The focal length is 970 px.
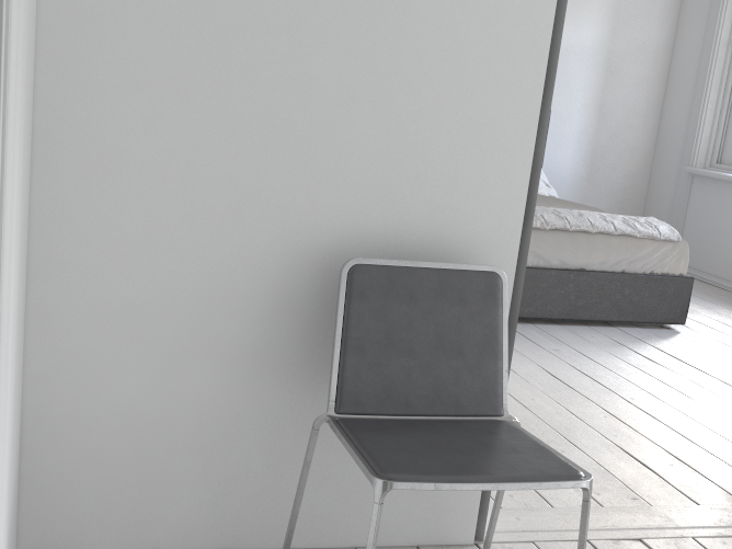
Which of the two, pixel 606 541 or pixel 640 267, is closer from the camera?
pixel 606 541

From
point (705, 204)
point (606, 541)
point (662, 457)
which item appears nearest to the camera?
point (606, 541)

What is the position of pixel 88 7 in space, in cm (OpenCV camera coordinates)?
(-59, -57, 208)

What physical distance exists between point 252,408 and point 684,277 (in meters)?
3.83

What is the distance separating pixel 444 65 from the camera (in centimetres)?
233

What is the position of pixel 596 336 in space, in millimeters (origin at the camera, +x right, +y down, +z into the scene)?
(1239, 337, 5264)

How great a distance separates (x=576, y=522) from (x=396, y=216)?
1.14m

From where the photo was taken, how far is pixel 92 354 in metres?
2.24

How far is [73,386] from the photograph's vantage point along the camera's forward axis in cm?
224

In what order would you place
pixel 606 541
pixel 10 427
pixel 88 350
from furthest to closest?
pixel 606 541
pixel 88 350
pixel 10 427

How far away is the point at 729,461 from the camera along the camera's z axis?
356cm

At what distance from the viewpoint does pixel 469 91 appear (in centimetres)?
237

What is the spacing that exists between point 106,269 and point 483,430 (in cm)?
94

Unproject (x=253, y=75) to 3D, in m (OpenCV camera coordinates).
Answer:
(-0.26, -0.45, 2.21)

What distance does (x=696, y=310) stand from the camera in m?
6.30

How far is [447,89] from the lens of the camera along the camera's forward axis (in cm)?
235

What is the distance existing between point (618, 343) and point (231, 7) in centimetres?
356

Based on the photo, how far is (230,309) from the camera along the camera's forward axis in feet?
7.59

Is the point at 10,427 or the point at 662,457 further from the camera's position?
the point at 662,457

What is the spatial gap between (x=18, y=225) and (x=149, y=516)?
1015 mm

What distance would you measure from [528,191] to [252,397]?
88 centimetres

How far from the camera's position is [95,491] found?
7.59 ft
